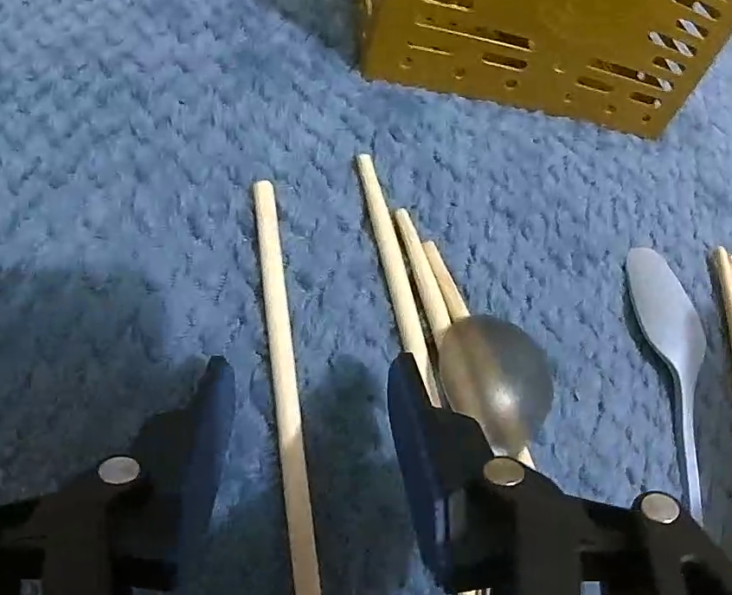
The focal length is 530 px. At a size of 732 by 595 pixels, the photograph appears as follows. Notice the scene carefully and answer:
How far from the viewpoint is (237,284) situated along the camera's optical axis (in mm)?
146

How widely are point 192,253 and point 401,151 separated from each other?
0.081 meters

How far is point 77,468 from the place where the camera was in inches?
4.48

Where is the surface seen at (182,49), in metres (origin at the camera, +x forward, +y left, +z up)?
(0.181, 0.070, 0.095)

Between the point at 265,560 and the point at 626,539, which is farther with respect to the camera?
the point at 265,560

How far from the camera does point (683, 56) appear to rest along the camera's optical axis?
18.1cm

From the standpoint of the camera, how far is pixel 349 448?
0.134 metres

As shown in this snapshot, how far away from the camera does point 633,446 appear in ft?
0.501

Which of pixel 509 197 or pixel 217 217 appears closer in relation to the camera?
pixel 217 217

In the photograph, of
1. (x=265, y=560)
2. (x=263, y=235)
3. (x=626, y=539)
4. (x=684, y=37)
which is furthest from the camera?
(x=684, y=37)

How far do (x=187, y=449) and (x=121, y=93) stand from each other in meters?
0.140

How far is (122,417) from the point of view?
0.123 meters

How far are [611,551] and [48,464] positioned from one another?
12.3cm

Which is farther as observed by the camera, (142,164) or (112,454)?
(142,164)

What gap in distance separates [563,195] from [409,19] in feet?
0.283

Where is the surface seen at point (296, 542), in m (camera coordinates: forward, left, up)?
(0.118, 0.015, -0.059)

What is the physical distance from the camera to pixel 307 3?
8.28 inches

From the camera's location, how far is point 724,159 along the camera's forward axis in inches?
9.40

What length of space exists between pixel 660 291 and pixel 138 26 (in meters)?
0.229

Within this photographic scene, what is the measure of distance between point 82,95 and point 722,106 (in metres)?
0.349

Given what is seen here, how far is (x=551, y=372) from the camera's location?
157 millimetres

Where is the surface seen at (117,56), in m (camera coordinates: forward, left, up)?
(0.173, 0.094, 0.091)

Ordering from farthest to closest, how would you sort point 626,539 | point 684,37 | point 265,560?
point 684,37 > point 265,560 > point 626,539
